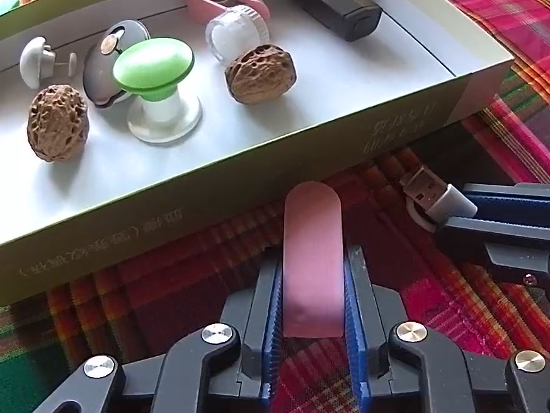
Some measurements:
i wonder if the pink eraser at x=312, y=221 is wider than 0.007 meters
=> yes
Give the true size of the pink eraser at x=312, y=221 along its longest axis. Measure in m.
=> 0.048
